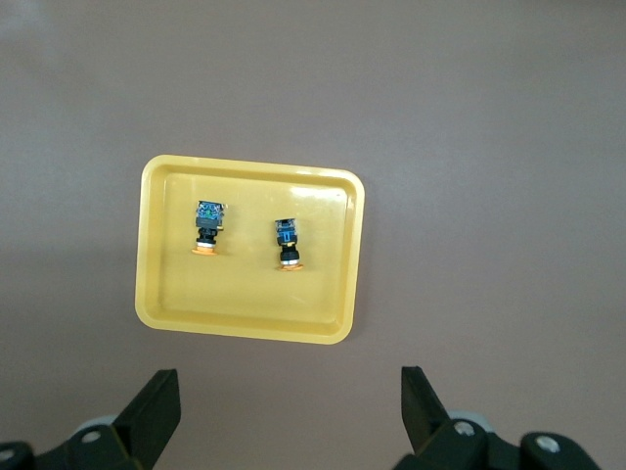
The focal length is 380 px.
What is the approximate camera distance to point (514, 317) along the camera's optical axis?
593mm

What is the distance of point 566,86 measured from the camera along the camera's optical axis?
1.857 feet

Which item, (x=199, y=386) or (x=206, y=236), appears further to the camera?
(x=199, y=386)

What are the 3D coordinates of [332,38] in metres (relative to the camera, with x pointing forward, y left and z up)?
(0.567, -0.025, 0.298)

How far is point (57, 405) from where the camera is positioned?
2.015ft

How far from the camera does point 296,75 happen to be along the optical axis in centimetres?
57.1

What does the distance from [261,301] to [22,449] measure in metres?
0.502

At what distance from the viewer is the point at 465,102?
22.45 inches

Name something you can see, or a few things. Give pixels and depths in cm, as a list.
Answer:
- yellow tray (245, 328): 57.8 cm

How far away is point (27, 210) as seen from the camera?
0.591 m

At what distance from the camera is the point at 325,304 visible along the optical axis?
1.960ft

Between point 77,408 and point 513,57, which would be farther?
point 77,408

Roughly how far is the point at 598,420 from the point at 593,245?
28.3cm

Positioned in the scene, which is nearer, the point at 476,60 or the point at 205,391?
the point at 476,60

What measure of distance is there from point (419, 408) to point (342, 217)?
473 mm

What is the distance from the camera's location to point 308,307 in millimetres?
598

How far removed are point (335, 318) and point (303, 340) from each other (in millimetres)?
60

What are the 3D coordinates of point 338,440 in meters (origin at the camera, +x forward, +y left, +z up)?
(0.611, -0.038, -0.331)
